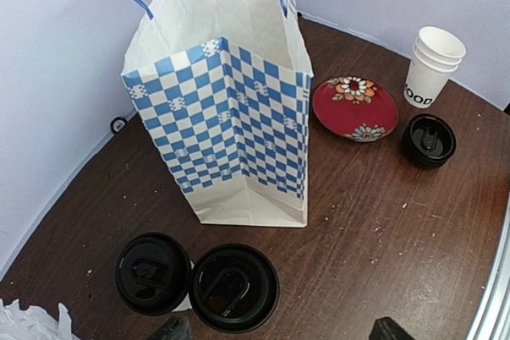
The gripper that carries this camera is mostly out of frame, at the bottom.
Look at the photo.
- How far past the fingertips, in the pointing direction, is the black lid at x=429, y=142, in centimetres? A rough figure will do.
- Approx. 35 cm.
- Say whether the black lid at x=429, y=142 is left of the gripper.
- Nope.
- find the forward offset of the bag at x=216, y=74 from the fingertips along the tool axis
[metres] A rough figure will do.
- That'd be 0.15 m.
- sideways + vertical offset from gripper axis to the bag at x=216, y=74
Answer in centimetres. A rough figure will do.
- It's 5 cm left and 8 cm up in the gripper's frame.
